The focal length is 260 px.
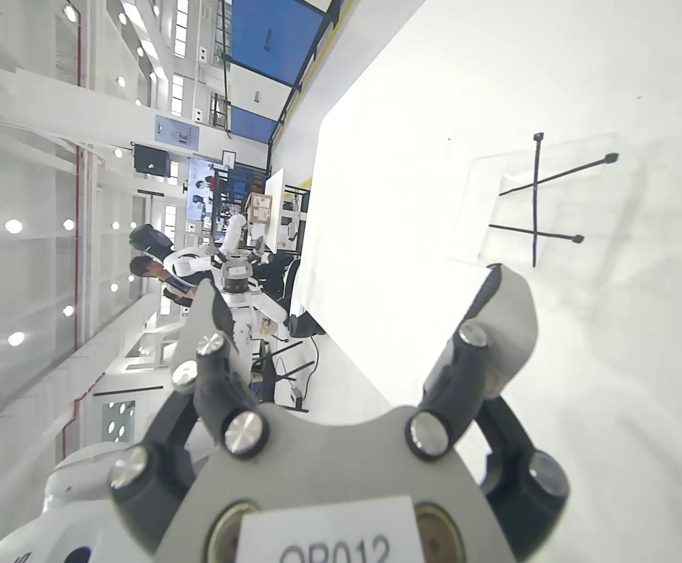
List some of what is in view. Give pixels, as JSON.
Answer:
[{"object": "white sticker", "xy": [325, 536]}]

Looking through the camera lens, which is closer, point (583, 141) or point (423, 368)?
point (583, 141)

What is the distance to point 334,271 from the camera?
21.90 inches

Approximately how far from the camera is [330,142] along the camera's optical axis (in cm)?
65.1

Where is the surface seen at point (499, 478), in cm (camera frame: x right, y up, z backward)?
(4.5, -6.1, -6.9)

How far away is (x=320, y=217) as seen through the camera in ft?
2.204

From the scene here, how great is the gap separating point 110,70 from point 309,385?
6.673 meters

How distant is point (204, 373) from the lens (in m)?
0.074

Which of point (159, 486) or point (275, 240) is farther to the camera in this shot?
point (275, 240)

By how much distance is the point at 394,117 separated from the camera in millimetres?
397

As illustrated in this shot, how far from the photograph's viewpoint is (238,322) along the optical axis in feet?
1.968

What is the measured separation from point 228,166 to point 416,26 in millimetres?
5711

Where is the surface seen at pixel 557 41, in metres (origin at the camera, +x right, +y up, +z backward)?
(0.175, 0.186, -0.196)

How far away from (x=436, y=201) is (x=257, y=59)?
12.842 feet

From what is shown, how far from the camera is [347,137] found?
0.559 m

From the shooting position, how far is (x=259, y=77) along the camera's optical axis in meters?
3.374

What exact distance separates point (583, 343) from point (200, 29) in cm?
757.6

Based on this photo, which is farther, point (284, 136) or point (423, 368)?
point (284, 136)
